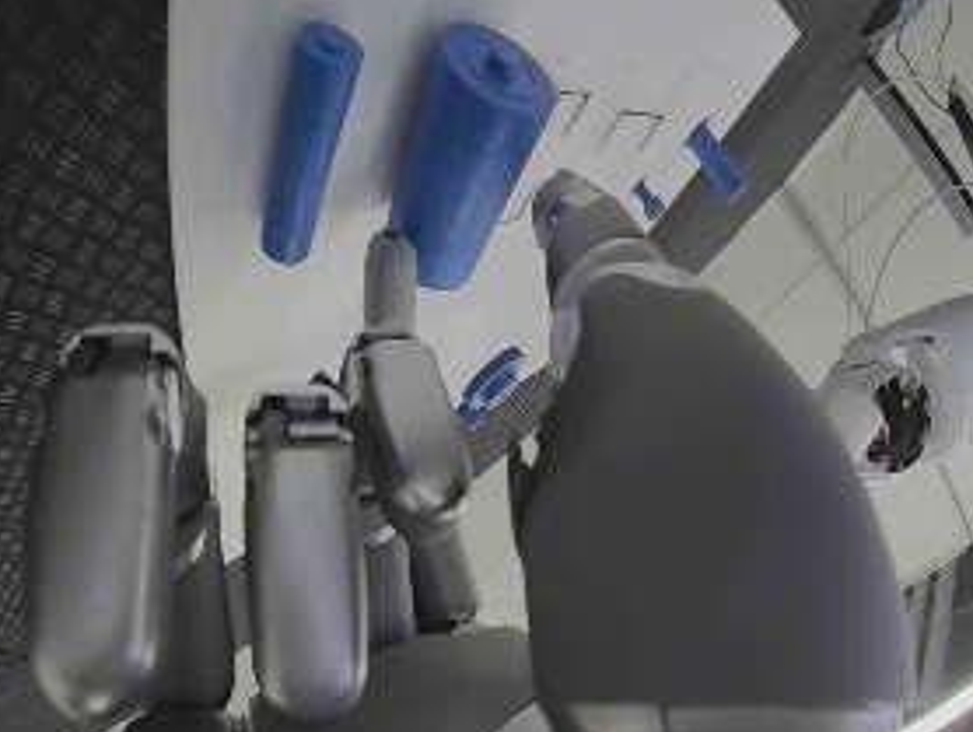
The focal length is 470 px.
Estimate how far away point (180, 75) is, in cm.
7.5
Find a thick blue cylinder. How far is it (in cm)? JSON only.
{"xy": [474, 152], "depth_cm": 11.3}
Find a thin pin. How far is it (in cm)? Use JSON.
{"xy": [309, 141], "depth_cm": 9.3}
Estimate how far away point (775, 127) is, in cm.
49.5
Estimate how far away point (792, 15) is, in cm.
26.2
